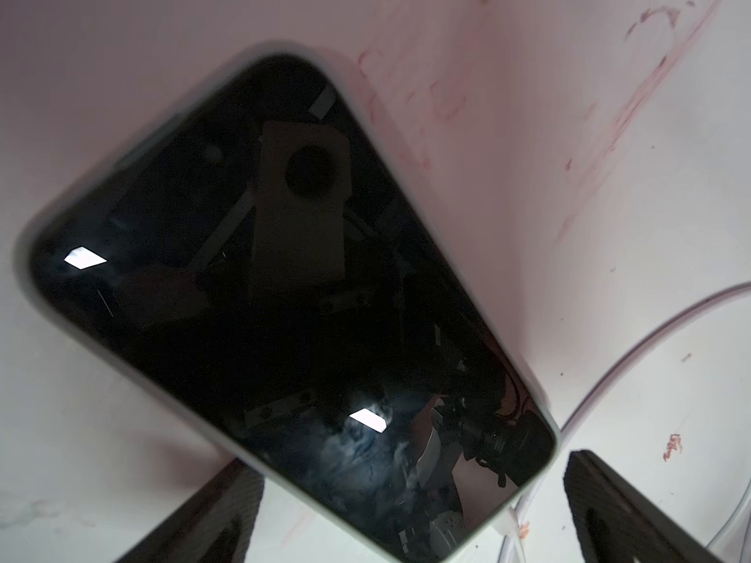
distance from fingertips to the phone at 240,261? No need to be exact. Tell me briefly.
My estimate: 7 centimetres.
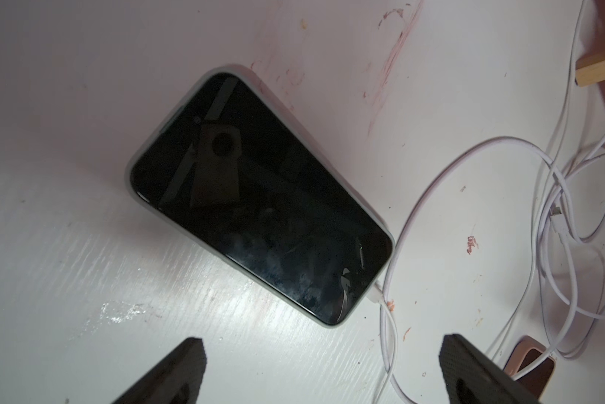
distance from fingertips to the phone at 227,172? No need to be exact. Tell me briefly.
My estimate: 9 centimetres.
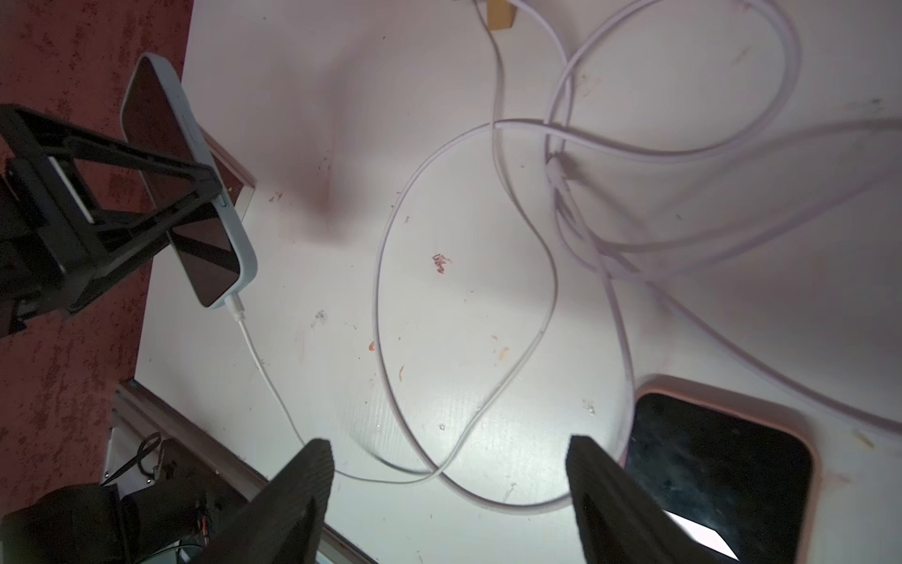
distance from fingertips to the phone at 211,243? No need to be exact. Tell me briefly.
My estimate: 20 centimetres.
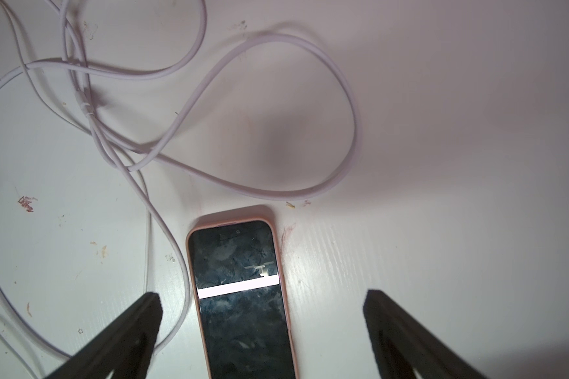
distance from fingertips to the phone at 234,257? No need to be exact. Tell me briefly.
My estimate: 9 centimetres.
